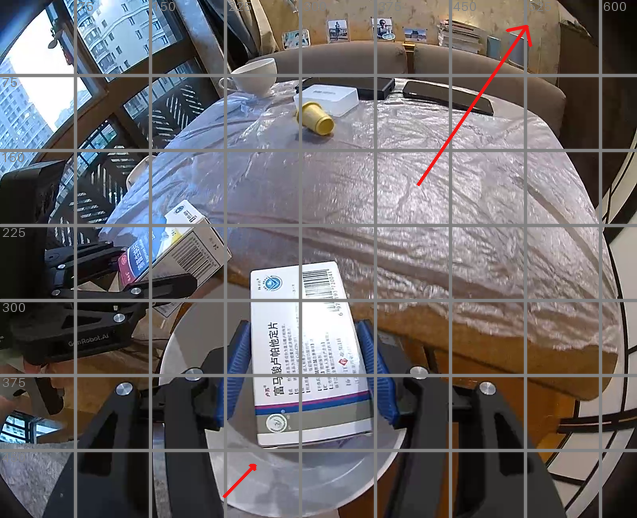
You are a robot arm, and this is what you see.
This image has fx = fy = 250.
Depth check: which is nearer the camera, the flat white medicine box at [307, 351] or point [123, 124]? the flat white medicine box at [307, 351]
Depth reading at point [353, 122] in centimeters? around 25.6 cm
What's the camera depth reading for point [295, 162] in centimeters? around 23.8 cm
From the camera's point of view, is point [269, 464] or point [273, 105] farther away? point [273, 105]
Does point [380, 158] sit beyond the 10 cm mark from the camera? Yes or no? yes
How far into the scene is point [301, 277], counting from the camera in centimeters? around 12.6 cm
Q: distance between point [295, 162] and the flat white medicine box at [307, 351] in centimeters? around 20.0 cm
